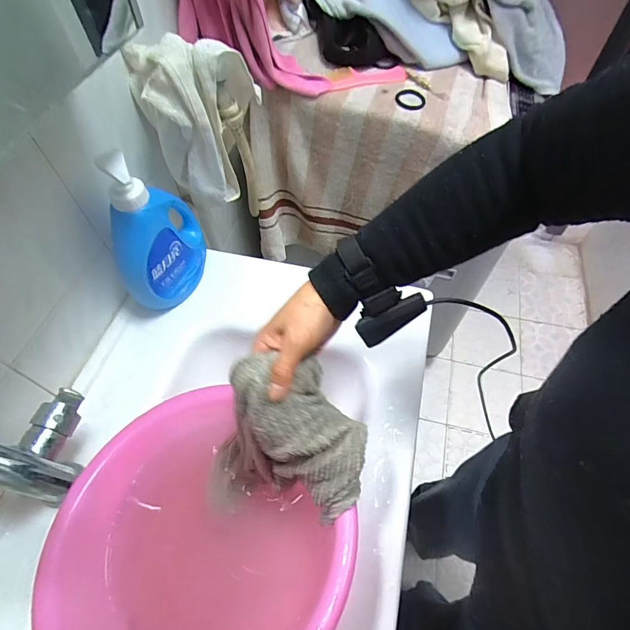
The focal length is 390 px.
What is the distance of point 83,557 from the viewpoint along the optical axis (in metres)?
0.424

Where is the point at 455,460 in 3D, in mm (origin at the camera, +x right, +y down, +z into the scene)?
(457, 473, 1252)

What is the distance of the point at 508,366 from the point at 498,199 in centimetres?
127.3

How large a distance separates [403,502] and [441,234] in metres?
0.319

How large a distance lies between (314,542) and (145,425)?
256 mm

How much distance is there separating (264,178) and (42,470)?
2.218 ft

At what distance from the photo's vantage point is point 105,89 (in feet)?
1.663

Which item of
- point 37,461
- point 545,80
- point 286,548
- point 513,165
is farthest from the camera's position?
point 545,80

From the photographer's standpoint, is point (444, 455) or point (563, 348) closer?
point (444, 455)

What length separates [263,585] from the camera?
17.59 inches

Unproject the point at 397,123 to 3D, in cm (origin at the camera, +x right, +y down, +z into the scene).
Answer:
(14.6, -33.8, 67.9)

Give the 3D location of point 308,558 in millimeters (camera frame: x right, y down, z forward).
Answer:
(-8, 285, 450)

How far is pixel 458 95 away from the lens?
2.478 ft

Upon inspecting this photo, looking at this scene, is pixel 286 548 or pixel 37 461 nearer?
pixel 37 461

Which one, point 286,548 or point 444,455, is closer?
point 286,548

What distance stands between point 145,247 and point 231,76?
0.259 meters

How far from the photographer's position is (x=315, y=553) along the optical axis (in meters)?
0.451

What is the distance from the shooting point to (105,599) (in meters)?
0.419

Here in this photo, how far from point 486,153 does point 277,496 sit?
44.8 cm

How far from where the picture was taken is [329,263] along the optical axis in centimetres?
36.8

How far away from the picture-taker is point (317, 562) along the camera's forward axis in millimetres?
444

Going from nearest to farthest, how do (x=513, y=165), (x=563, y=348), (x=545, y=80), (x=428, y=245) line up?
(x=513, y=165), (x=428, y=245), (x=545, y=80), (x=563, y=348)

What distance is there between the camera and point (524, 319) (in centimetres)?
156.9
